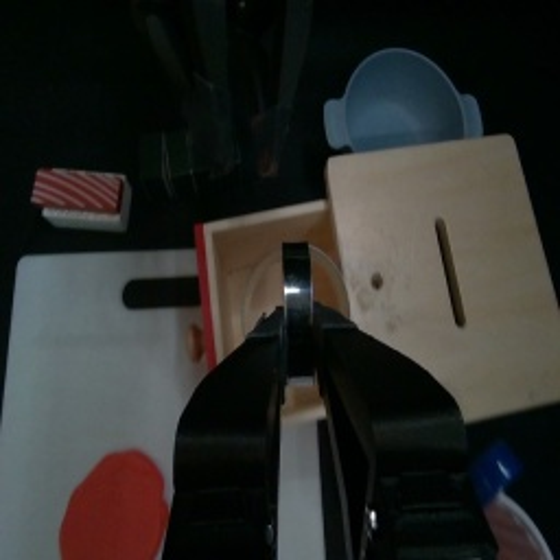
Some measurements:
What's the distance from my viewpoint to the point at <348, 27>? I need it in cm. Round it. 41 centimetres
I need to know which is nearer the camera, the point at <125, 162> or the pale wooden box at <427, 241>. the pale wooden box at <427, 241>
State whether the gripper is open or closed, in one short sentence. The gripper looks closed, or nearly so, with its jaws together around a dark, shiny band.
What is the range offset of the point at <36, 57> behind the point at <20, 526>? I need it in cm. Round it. 9 centimetres
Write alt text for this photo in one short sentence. A black gripper reaches over the open drawer of a pale wooden box on a dark surface, with a white board and a blue bowl nearby.
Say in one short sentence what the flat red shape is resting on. The flat red shape is on the white board.
